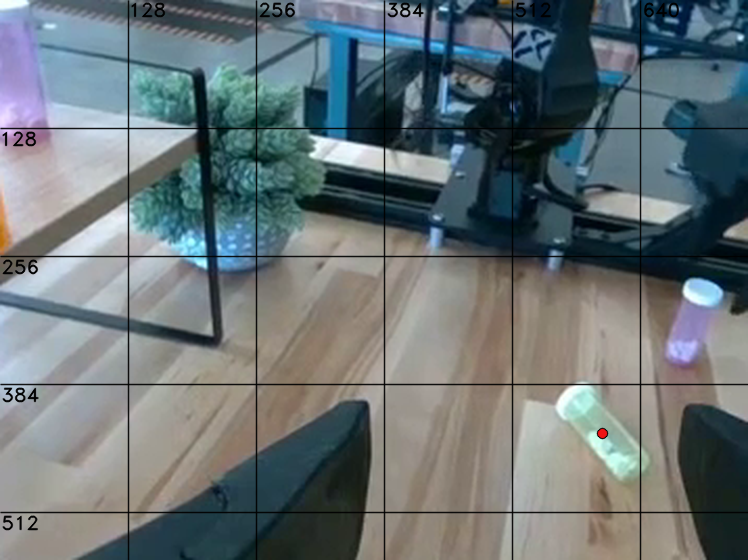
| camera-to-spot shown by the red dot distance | 41.2 centimetres. |
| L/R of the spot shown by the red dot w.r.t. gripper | Right. |
